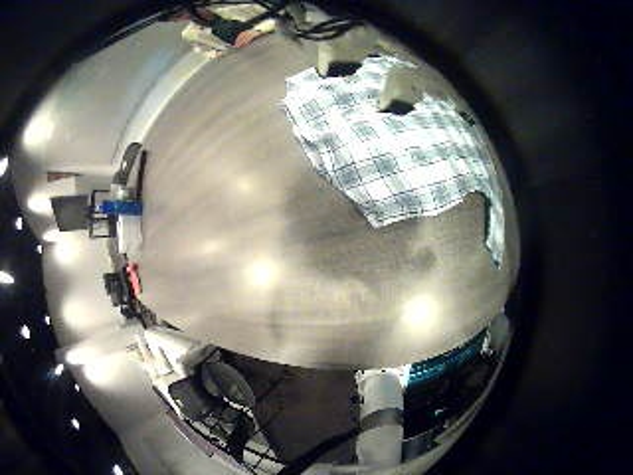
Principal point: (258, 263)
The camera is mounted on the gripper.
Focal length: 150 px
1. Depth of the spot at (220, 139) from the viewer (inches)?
11.5 inches.
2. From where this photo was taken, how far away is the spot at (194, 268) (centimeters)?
39.3 centimeters.
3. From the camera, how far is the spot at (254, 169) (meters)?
0.256 meters.
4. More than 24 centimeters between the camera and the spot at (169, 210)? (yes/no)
Yes.
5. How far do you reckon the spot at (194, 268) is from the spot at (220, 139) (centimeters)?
34.6 centimeters.
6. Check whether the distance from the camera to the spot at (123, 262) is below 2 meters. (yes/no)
No.
